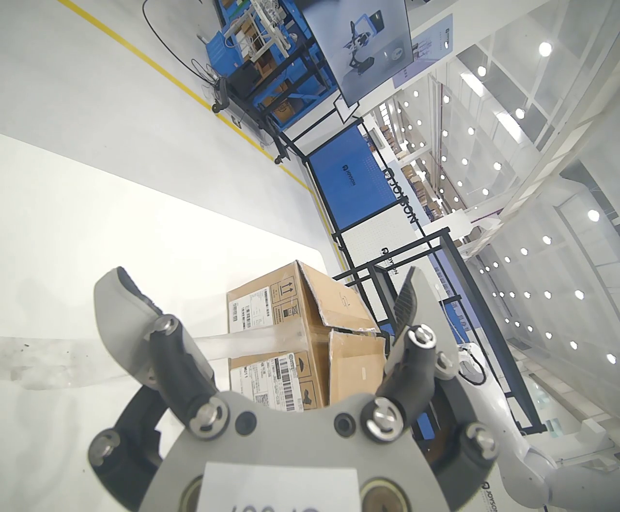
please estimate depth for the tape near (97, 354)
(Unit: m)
0.24
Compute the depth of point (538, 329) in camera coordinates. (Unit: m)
4.66
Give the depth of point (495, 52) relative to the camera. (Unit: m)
3.14
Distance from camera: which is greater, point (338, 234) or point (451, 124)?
point (451, 124)
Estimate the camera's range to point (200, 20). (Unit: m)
2.83
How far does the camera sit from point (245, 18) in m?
2.55
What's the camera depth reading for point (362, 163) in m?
3.43
